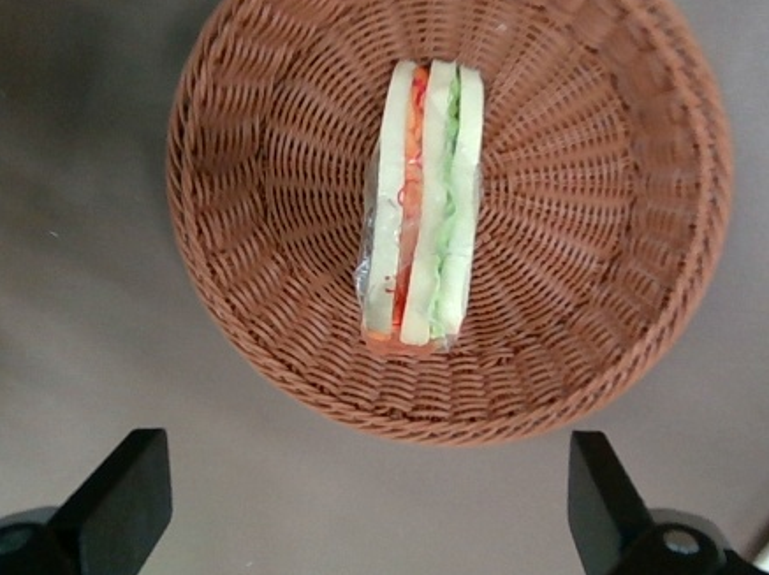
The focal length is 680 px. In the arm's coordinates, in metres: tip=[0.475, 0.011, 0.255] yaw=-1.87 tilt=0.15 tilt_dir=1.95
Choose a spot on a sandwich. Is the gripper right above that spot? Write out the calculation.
Sandwich: pixel (421, 203)
Spot straight below the gripper: (436, 246)
Error right in the picture ~ -0.009 m
Error up in the picture ~ 0.018 m
Picture right, in the arm's axes = (cos(yaw), sin(yaw)) = (cos(-1.87), sin(-1.87)) = (-0.295, -0.956)
Picture up, in the arm's axes = (-sin(yaw), cos(yaw)) = (0.956, -0.295)
Move = error right * picture right + error up * picture up = -0.009 * (-0.295, -0.956) + 0.018 * (0.956, -0.295) = (0.020, 0.003) m
Target = tip + move = (0.475, 0.011) + (0.020, 0.003) = (0.495, 0.014) m
Distance to move = sqrt(0.020**2 + 0.003**2) = 0.02022 m
Lined up (within 0.02 m)? 0.02022 >= 0.02, so no
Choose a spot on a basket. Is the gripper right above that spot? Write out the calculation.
Basket: pixel (597, 55)
Spot straight below the gripper: (436, 246)
Error right in the picture ~ 0.080 m
Error up in the picture ~ 0.084 m
Picture right, in the arm's axes = (cos(yaw), sin(yaw)) = (cos(-1.87), sin(-1.87)) = (-0.295, -0.956)
Picture up, in the arm's axes = (-sin(yaw), cos(yaw)) = (0.956, -0.295)
Move = error right * picture right + error up * picture up = 0.080 * (-0.295, -0.956) + 0.084 * (0.956, -0.295) = (0.057, -0.101) m
Target = tip + move = (0.475, 0.011) + (0.057, -0.101) = (0.532, -0.090) m
Distance to move = sqrt(0.057**2 + (-0.101)**2) = 0.116 m
Lined up (within 0.02 m)? 0.116 >= 0.02, so no
